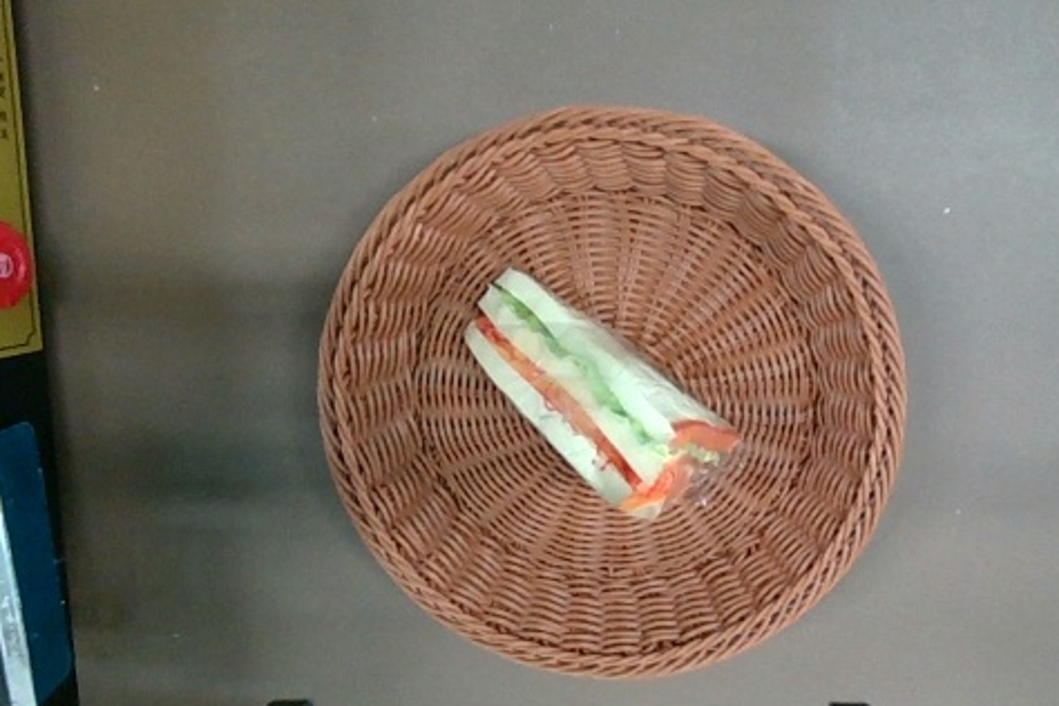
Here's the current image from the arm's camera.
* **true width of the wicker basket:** 29.1cm
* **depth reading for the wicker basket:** 47.4cm
